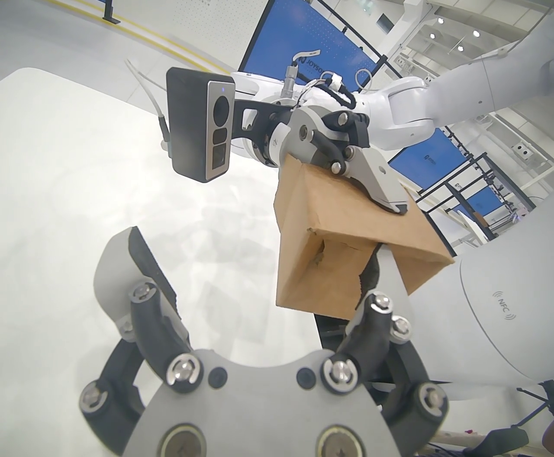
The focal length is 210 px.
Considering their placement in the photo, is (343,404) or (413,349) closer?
(343,404)

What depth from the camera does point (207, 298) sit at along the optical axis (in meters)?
0.29

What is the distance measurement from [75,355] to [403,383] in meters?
0.27

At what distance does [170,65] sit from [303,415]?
8.794 feet

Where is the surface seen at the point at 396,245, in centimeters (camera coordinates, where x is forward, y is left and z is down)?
(10.6, -6.9, 0.7)

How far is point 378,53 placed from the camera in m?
2.44

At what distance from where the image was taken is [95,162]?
0.32 m

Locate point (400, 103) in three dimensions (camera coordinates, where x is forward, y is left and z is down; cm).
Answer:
(30.3, -20.7, -19.7)

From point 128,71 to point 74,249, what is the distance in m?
2.02

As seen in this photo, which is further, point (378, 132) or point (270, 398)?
point (378, 132)

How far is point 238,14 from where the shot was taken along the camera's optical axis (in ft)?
6.50

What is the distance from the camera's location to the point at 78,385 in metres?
0.18

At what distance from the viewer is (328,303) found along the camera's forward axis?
14.8 centimetres

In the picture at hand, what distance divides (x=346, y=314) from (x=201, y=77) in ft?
0.60

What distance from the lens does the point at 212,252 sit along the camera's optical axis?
34.2 centimetres

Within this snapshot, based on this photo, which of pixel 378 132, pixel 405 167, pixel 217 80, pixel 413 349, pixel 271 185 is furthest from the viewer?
pixel 405 167

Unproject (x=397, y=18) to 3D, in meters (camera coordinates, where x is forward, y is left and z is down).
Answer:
(3.382, -2.406, -3.881)

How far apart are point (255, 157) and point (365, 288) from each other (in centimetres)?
19.7

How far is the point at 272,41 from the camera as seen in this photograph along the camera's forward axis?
2.19m

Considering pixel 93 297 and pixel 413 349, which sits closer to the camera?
pixel 413 349

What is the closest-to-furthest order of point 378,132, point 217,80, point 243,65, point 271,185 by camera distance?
point 217,80
point 378,132
point 271,185
point 243,65

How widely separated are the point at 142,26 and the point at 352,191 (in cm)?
315.4

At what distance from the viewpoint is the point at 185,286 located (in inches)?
11.31
